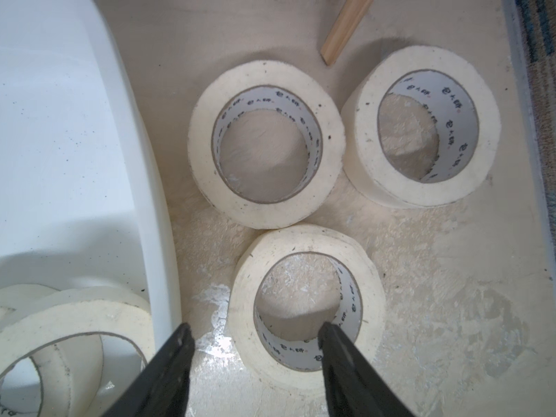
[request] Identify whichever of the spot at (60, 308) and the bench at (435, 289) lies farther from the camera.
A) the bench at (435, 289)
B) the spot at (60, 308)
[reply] A
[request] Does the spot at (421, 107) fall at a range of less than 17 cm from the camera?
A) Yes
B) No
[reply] B
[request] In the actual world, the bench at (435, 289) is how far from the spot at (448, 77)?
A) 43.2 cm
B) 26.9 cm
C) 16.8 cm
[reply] C
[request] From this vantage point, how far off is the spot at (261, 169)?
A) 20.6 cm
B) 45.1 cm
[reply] A
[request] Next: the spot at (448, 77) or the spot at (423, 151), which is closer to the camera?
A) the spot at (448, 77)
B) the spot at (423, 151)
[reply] A
